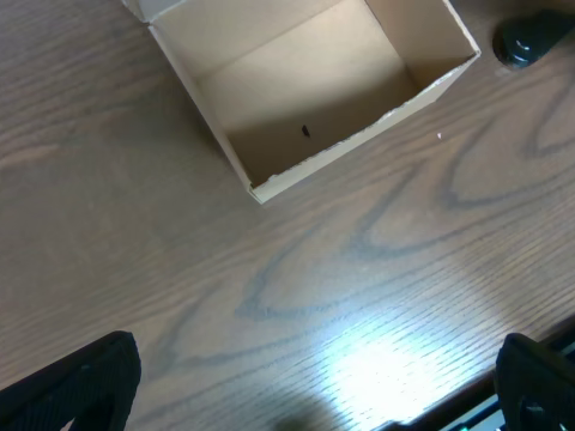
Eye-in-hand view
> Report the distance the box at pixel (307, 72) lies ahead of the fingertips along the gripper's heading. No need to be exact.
32 cm
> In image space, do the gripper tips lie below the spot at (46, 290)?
Yes
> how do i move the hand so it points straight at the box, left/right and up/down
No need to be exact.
Left by 1 cm, up by 3 cm
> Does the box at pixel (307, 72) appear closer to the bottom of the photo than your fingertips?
No
